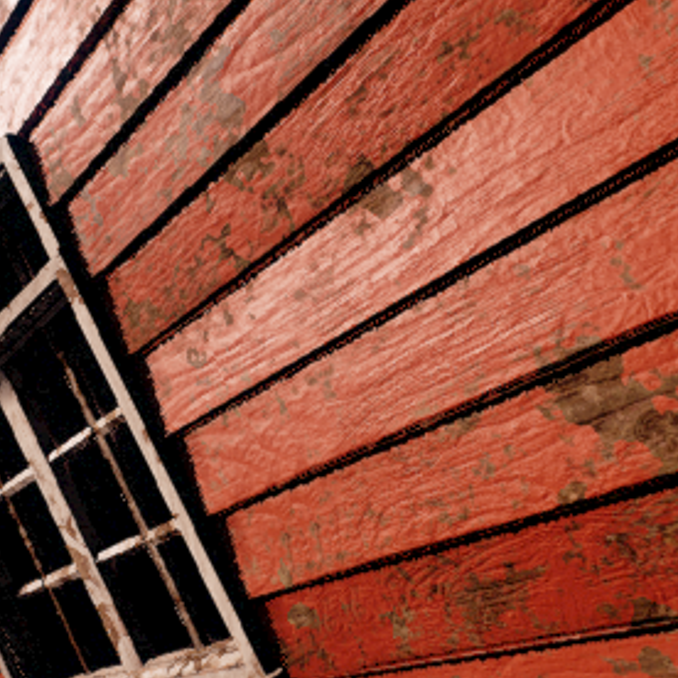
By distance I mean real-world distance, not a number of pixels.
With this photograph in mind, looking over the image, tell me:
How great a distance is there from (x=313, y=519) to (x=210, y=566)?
351 mm

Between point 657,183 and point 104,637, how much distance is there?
4.02 meters

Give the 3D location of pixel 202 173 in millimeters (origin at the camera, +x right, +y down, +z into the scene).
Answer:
(-283, -346, 1598)

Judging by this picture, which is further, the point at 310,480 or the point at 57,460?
the point at 57,460

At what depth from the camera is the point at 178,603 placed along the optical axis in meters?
2.19

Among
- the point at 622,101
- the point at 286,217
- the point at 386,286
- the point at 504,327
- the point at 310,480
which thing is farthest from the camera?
the point at 310,480

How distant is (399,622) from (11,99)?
5.08 feet

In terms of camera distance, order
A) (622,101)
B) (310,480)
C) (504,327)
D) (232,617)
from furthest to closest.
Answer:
1. (232,617)
2. (310,480)
3. (504,327)
4. (622,101)

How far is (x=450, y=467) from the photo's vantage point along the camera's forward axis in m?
1.44

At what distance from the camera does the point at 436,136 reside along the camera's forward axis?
1.27 m

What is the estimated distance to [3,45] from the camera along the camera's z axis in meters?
1.92

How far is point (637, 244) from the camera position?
113cm

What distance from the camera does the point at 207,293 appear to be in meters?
1.69

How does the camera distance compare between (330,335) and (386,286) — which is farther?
(330,335)

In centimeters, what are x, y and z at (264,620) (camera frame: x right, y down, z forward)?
(-18, 66, 190)

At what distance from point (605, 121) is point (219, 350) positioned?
954mm

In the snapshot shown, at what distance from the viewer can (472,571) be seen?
4.86 ft

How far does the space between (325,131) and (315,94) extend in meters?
0.07

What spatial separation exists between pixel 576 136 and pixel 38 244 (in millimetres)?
1773

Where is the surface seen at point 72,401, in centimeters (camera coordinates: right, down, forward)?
(-160, 36, 469)

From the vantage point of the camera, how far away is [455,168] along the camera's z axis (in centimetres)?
127

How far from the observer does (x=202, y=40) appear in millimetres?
1507

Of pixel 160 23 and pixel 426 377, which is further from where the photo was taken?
pixel 160 23
